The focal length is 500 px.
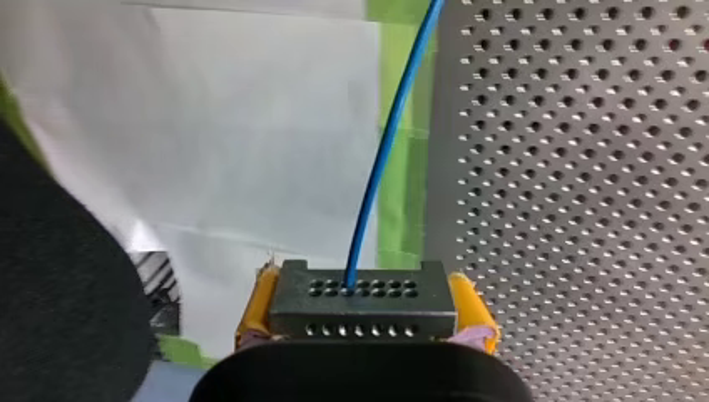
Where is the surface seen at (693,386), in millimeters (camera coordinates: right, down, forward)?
(320, 162, 478)

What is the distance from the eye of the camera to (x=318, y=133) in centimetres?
43.8

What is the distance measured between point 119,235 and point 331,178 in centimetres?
29.8

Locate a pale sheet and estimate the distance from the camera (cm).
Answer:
[249, 126], 45.7 cm

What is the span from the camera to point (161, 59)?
1.442ft

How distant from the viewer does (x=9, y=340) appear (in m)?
0.452

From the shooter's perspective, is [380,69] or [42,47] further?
[42,47]

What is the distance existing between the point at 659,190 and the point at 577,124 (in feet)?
0.273

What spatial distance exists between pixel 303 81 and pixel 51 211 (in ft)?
1.032

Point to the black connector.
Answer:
(362, 305)

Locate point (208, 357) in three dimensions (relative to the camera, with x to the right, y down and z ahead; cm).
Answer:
(-20.0, 19.2, 68.1)

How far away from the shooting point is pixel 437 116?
1.301 ft

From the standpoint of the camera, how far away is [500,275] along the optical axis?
1.528 ft

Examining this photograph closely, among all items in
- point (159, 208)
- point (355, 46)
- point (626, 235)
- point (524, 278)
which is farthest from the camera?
point (159, 208)

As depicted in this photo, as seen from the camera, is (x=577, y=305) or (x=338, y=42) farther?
(x=577, y=305)

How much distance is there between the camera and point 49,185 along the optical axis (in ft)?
1.758

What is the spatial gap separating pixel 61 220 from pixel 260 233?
0.210m

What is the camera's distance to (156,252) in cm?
62.5

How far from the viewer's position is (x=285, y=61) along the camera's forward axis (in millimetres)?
407
